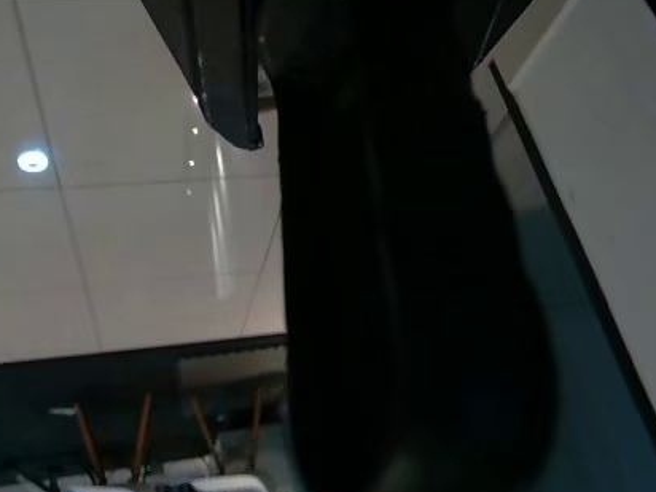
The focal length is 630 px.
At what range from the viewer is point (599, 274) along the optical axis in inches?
44.53

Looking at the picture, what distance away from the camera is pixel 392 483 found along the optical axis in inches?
2.09

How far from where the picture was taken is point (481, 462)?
0.05m

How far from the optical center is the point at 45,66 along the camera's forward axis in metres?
1.06

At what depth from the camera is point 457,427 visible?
0.05 meters

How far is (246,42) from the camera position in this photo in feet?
0.23

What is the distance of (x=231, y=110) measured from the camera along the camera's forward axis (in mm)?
99

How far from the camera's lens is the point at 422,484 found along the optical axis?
0.05 m

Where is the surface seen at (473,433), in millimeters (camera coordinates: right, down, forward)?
(11, 15, 52)

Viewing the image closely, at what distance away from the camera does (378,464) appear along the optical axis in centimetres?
5.4
